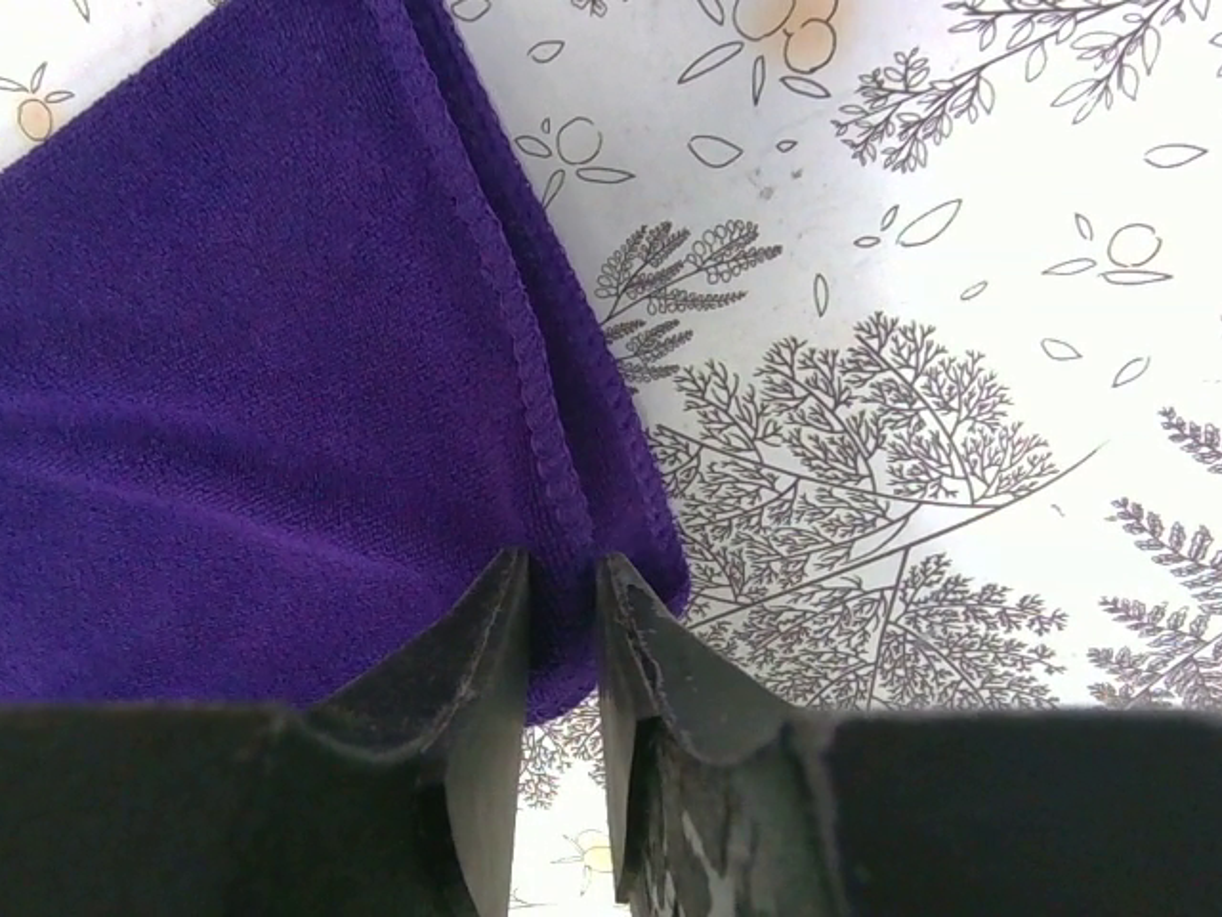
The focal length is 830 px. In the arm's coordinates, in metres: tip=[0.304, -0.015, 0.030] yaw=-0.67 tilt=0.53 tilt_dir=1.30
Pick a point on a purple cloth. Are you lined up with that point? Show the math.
Purple cloth: pixel (167, 430)
Going straight down, the gripper lands at: (577, 529)
Gap right in the image ≈ -0.097 m
Gap up in the image ≈ 0.010 m
Image right, in the arm's axes = (cos(yaw), sin(yaw)) = (cos(-0.67), sin(-0.67)) = (0.784, -0.621)
Image up, in the arm's axes = (-sin(yaw), cos(yaw)) = (0.621, 0.784)
Move = gap right × image right + gap up × image up = -0.097 × (0.784, -0.621) + 0.010 × (0.621, 0.784) = (-0.070, 0.068) m
Target = tip + move = (0.304, -0.015) + (-0.070, 0.068) = (0.234, 0.053) m
Distance to move = √((-0.070)² + 0.068²) = 0.098 m
Lined up (within 0.02 m)? 0.098 ≥ 0.02, so no
